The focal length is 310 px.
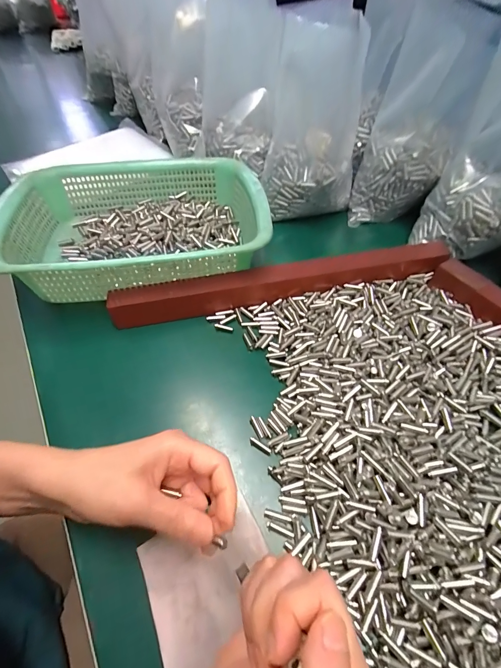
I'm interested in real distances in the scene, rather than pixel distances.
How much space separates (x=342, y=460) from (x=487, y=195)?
346 millimetres

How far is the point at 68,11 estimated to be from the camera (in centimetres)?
106.3

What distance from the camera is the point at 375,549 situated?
21.1 cm

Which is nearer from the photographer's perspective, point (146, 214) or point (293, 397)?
point (293, 397)

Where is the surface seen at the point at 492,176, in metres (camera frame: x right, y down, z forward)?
(0.268, -0.175, 0.346)

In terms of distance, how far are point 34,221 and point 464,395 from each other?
52.0 cm

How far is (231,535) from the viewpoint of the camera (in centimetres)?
23.3

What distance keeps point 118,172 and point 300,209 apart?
10.25 inches

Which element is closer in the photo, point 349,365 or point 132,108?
point 349,365

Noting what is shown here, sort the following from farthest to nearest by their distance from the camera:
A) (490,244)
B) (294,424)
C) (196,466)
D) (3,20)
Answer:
1. (3,20)
2. (490,244)
3. (294,424)
4. (196,466)

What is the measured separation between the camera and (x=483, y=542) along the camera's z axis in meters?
0.22

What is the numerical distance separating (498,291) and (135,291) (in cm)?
39.5

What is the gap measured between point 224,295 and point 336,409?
6.59 inches

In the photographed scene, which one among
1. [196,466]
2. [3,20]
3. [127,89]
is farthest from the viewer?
[3,20]

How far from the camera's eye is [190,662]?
0.20m

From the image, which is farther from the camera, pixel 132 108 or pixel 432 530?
pixel 132 108

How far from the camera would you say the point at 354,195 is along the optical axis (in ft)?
1.56

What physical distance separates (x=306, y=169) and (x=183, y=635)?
18.82 inches

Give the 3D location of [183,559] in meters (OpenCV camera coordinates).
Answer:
(-0.048, 0.162, 0.224)

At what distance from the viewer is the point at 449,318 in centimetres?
32.6

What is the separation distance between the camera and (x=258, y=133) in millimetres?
496

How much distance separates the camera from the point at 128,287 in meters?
0.34

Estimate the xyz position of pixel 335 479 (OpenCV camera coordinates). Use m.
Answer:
(0.065, 0.111, 0.238)
